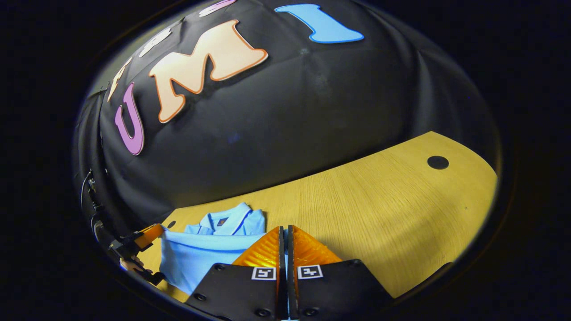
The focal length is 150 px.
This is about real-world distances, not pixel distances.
[request] Please determine how far apart the point at (377, 210) and the point at (396, 219) are.
[reply] 41 millimeters
[request] Need the closer of the point at (396, 219) and the point at (294, 220) to the camera.
[reply] the point at (396, 219)
[request] Which of the point at (293, 95) and the point at (377, 210) is at the front, depth-wise?
[reply] the point at (377, 210)
